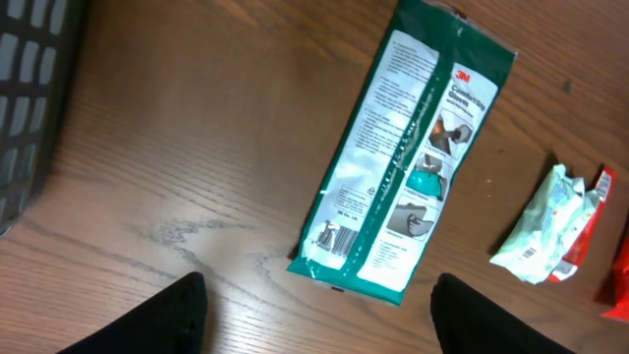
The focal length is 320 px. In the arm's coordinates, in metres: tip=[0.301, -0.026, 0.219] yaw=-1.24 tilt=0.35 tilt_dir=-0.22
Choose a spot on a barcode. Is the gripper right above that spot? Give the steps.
Barcode: pixel (337, 237)
Going straight down, the gripper lands at: (272, 174)
Offset right in the image ≈ 0.064 m
Offset up in the image ≈ -0.064 m
Image right, in the arm's axes = (cos(yaw), sin(yaw)) = (cos(-1.24), sin(-1.24)) = (0.325, -0.946)
Image up, in the arm's axes = (-sin(yaw), cos(yaw)) = (0.946, 0.325)
Move = offset right · image right + offset up · image up = 0.064 · (0.325, -0.946) + (-0.064) · (0.946, 0.325) = (-0.040, -0.081) m
New position = tip + move = (0.301, -0.026) + (-0.040, -0.081) = (0.261, -0.107) m
Length of the move = √((-0.040)² + (-0.081)²) = 0.090 m
Lined up (within 0.02 m)? 0.090 ≥ 0.02, so no
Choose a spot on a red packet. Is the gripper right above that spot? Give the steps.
Red packet: pixel (571, 262)
Going straight down, the gripper lands at: (272, 174)
Offset right in the image ≈ 0.349 m
Offset up in the image ≈ -0.109 m
Image right, in the arm's axes = (cos(yaw), sin(yaw)) = (cos(-1.24), sin(-1.24)) = (0.325, -0.946)
Image up, in the arm's axes = (-sin(yaw), cos(yaw)) = (0.946, 0.325)
Move = offset right · image right + offset up · image up = 0.349 · (0.325, -0.946) + (-0.109) · (0.946, 0.325) = (0.010, -0.366) m
New position = tip + move = (0.301, -0.026) + (0.010, -0.366) = (0.311, -0.392) m
Length of the move = √(0.010² + (-0.366)²) = 0.366 m
Lined up (within 0.02 m)? 0.366 ≥ 0.02, so no
